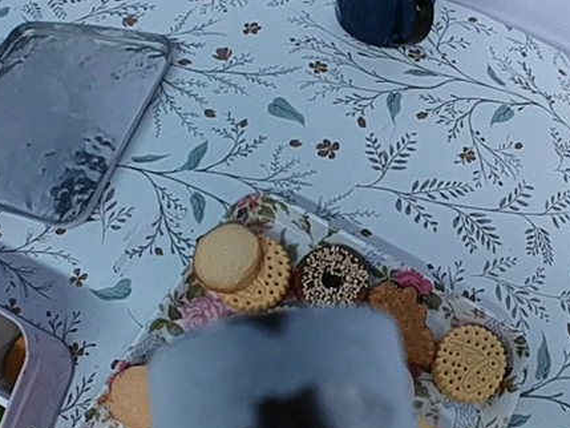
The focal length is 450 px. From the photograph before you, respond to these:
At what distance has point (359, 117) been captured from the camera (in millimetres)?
334

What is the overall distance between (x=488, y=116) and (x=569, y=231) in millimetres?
114

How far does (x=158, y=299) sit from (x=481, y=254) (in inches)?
8.43

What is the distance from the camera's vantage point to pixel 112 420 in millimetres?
233

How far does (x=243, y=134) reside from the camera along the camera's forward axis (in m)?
0.325

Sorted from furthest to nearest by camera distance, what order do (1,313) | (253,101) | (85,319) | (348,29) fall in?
(348,29) > (253,101) > (85,319) > (1,313)

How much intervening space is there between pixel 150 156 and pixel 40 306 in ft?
0.430

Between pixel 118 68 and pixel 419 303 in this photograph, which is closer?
pixel 419 303

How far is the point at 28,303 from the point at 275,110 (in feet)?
0.738

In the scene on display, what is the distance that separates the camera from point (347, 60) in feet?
1.183

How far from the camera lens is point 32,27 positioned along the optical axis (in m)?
0.374

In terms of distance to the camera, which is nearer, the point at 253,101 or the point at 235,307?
the point at 235,307

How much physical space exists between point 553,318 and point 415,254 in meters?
0.110

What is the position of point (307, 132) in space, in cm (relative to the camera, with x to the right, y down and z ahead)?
(1.7, -6.0, 32.7)

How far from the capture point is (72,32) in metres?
0.372

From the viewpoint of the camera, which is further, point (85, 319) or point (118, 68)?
point (118, 68)

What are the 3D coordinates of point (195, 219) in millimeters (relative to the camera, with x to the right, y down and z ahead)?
(-58, 4, 294)

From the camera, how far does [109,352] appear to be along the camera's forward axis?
0.254 meters

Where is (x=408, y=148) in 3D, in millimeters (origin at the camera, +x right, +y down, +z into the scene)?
(91, -48, 323)

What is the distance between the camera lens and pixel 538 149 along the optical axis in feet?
1.079

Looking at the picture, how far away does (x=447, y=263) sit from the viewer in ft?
0.934

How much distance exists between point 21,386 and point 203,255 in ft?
0.416

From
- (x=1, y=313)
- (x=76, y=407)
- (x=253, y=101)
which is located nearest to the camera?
(x=1, y=313)
